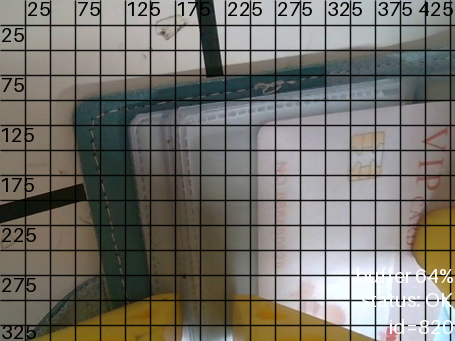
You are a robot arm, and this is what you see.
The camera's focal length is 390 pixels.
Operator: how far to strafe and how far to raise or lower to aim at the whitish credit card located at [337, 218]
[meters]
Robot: Right 0.032 m, then up 0.021 m.
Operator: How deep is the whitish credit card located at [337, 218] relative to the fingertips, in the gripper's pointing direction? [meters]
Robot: 0.009 m.
